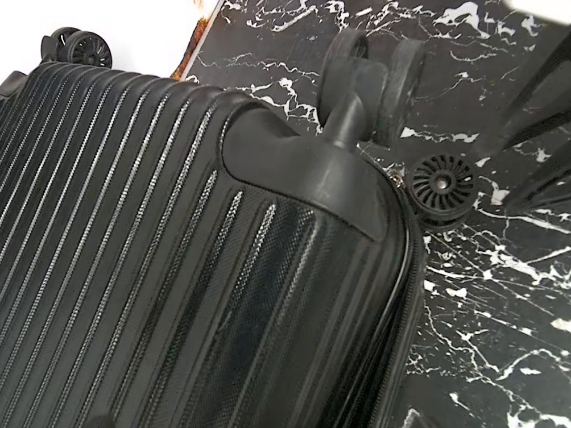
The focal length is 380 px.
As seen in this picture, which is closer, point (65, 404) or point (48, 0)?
point (65, 404)

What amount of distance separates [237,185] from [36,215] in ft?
0.52

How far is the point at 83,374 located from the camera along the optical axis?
184 millimetres

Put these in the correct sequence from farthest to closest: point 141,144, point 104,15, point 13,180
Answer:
point 104,15, point 13,180, point 141,144

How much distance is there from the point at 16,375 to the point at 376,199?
0.709ft

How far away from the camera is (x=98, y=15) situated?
1.634 ft

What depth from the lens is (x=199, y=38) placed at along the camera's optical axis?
61.5 centimetres

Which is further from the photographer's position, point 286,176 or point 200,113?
point 200,113

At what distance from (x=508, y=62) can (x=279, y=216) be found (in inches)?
12.49

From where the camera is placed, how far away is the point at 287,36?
1.651 feet

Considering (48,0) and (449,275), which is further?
(48,0)

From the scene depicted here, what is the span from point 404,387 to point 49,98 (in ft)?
1.15

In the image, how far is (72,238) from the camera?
0.22m

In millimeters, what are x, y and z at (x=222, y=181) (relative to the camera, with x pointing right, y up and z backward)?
(-31, 14, -181)

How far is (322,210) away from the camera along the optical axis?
15.3 cm

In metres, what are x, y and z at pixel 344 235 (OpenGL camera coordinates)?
(0.023, -0.008, -0.153)

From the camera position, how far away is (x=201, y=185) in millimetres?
185

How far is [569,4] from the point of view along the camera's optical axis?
0.447 ft

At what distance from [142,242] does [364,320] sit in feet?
0.37

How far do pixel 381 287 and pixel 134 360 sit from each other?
0.12 meters

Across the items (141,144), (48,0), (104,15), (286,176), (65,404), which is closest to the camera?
(286,176)

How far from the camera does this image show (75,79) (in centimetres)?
27.9

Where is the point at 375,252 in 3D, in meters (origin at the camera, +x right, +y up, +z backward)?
(0.037, -0.015, -0.161)
